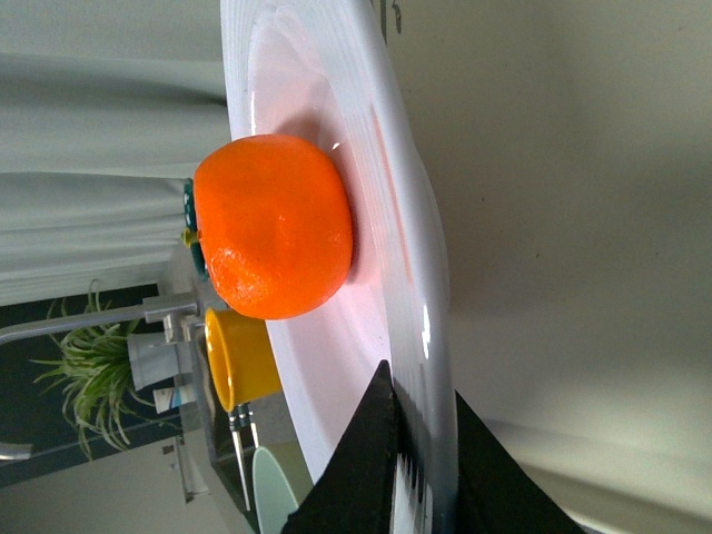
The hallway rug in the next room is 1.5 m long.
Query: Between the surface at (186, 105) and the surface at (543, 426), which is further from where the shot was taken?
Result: the surface at (186, 105)
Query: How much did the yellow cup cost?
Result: Can't tell from the photo.
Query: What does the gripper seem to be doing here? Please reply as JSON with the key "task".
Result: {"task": "holding the rim of a white plate with an orange on it"}
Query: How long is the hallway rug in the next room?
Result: 1.5 m
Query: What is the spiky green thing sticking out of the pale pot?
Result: It is a leafy plant.
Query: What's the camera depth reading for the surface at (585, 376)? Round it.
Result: 12 centimetres
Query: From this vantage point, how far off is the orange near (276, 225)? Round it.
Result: 14 centimetres
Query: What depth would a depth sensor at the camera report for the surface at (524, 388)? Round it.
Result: 14 centimetres
